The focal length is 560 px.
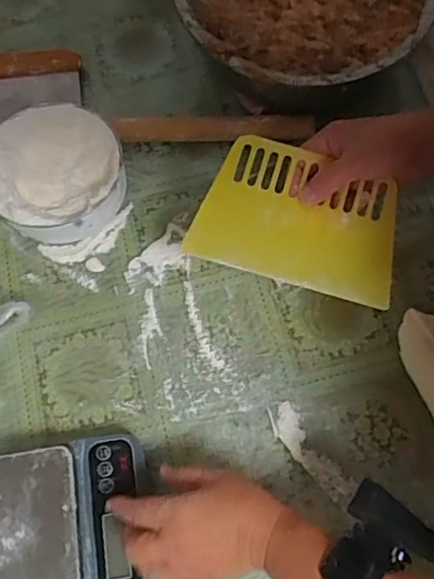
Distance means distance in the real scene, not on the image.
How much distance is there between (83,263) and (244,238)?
0.207 meters

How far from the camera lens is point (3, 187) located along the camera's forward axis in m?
0.550

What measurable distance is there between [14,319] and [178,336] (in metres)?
0.157

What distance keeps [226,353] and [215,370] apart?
0.021 m

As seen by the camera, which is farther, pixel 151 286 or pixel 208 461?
pixel 151 286

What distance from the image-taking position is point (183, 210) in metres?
0.614

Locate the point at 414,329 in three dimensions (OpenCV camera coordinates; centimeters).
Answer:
(18.1, 3.7, 51.1)

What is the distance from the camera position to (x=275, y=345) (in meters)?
0.555

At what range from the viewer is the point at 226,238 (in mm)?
464

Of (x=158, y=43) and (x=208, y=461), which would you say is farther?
(x=158, y=43)

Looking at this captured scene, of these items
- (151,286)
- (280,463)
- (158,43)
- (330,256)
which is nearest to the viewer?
(330,256)

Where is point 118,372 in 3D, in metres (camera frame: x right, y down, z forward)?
(-0.097, 0.082, 0.555)

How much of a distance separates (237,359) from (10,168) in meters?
0.291

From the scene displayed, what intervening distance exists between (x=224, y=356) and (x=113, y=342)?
0.373 feet

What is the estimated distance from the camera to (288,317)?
56.6 centimetres

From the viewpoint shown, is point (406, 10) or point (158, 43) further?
point (158, 43)

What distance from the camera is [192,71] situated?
68.0 cm

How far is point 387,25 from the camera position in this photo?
1.937ft

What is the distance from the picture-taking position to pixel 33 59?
0.663 meters

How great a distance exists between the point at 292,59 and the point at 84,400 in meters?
0.392

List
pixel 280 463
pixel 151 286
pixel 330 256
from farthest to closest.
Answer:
pixel 151 286
pixel 280 463
pixel 330 256

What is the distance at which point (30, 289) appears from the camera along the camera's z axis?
1.944 ft

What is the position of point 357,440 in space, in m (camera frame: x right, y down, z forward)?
(0.131, 0.140, 0.516)
